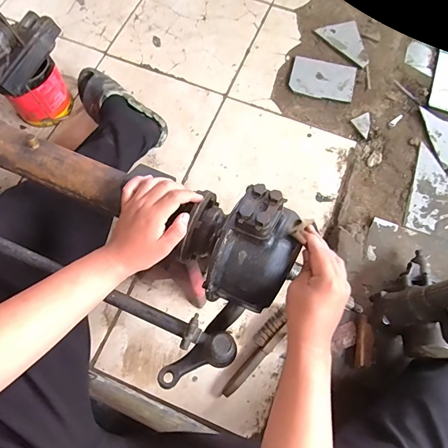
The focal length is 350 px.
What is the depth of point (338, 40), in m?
1.08
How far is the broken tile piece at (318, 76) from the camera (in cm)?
104.9
